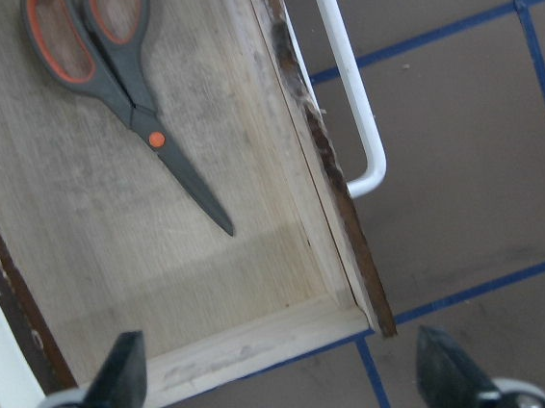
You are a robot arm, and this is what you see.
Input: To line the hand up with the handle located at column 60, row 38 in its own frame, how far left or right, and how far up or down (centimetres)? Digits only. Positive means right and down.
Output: -12.9, -13.3
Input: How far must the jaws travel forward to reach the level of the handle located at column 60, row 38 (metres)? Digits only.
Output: 0.133
